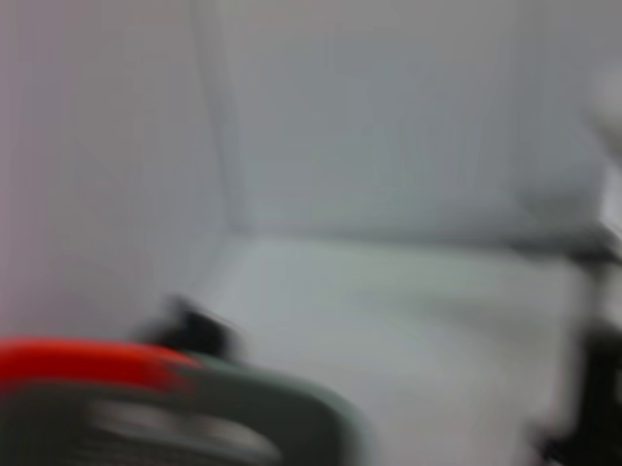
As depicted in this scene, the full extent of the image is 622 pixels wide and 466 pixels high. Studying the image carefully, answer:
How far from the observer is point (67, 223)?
17.77 inches

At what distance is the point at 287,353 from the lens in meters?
0.658

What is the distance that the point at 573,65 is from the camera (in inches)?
27.69

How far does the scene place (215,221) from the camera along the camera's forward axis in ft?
2.385

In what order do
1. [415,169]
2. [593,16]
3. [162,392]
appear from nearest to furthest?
1. [162,392]
2. [593,16]
3. [415,169]

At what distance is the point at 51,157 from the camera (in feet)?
1.408

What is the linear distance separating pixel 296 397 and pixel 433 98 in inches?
20.13

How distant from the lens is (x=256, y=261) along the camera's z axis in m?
0.834

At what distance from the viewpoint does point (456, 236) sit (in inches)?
32.58

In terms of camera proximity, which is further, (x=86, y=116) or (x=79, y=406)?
(x=86, y=116)

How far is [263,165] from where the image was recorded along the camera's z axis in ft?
2.680

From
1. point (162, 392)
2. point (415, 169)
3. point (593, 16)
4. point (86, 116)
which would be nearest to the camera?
point (162, 392)

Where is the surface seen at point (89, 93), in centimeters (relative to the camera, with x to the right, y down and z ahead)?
(-16.9, -11.3, 47.0)

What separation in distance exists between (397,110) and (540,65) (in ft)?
0.569

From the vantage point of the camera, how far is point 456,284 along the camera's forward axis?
2.528 ft

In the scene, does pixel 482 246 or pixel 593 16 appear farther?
pixel 482 246

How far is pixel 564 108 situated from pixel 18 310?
637 mm

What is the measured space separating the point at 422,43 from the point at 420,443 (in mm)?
454

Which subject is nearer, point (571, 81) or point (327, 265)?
point (571, 81)

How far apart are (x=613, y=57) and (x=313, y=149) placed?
371 millimetres

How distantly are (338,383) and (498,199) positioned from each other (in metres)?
0.351

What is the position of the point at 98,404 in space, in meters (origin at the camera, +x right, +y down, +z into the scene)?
(-0.132, 0.107, 0.382)

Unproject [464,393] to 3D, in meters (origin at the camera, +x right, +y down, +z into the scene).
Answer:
(0.160, 0.158, 0.600)
